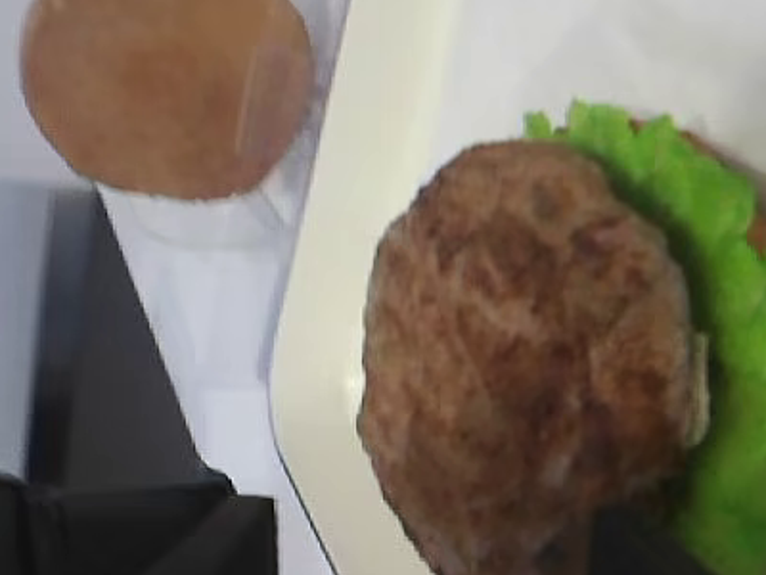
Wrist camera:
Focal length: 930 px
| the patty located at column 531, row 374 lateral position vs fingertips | right by 1.5 centimeters |
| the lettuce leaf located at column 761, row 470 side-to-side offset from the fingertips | right by 4.8 centimeters |
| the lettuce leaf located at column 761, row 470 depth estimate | 14.2 centimeters |
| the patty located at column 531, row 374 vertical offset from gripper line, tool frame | up by 0.7 centimeters |
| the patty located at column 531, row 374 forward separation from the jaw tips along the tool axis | 4.1 centimeters |
